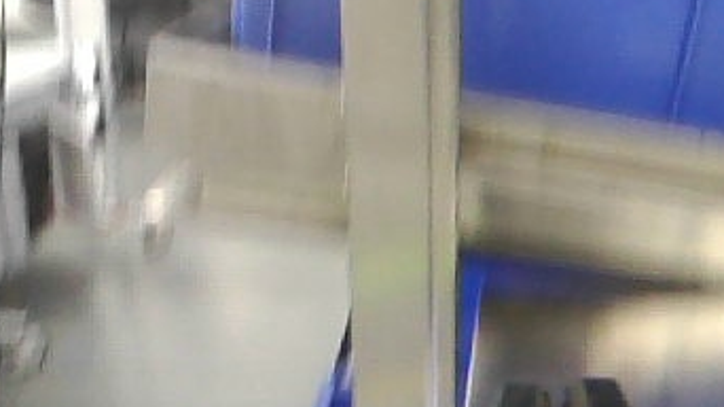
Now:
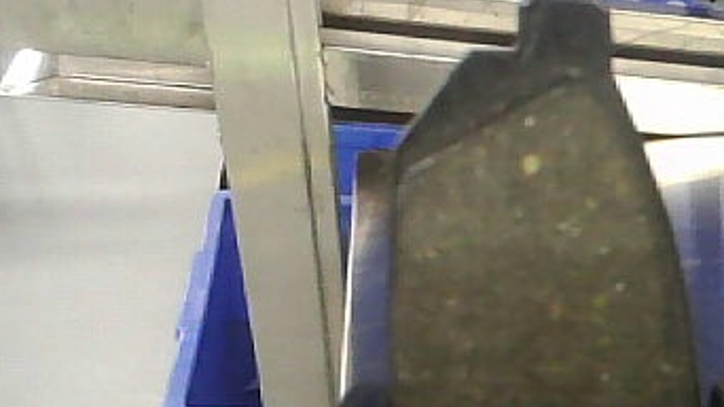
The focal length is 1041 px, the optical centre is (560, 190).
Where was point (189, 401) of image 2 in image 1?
out of view
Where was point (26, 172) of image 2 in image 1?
[142, 382]
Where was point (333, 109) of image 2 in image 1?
[462, 241]
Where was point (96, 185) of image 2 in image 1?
[207, 397]
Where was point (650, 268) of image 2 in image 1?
moved
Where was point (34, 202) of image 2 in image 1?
out of view
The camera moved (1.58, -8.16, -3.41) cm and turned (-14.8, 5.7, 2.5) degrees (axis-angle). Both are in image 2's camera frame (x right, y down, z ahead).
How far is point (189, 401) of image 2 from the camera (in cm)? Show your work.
Same point in image 1: out of view, so can't triangulate
Estimated depth ≈ 87.6 cm
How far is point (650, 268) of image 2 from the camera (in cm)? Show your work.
Same point in image 1: it moved, so can't triangulate
Estimated depth ≈ 10.8 cm
